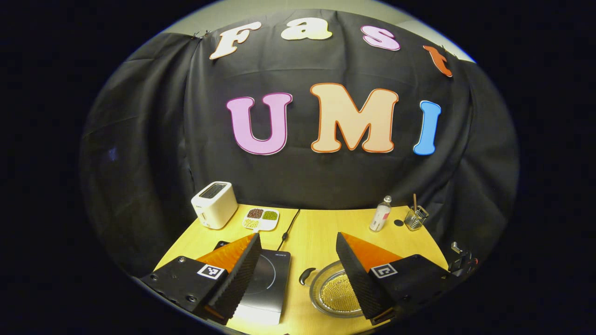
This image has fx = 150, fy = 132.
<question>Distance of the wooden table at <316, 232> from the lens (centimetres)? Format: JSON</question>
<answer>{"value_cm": 55.7}</answer>
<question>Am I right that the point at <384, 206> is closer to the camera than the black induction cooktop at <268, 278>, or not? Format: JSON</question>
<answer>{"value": false}</answer>
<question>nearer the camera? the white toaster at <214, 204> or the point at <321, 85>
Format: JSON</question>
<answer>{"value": "point at <321, 85>"}</answer>
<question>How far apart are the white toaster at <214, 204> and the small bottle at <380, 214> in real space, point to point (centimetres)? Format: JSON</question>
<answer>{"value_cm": 64.5}</answer>
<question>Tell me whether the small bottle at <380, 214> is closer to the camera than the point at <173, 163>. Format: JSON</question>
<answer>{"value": true}</answer>
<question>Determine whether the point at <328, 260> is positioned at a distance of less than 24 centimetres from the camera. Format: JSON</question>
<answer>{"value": false}</answer>
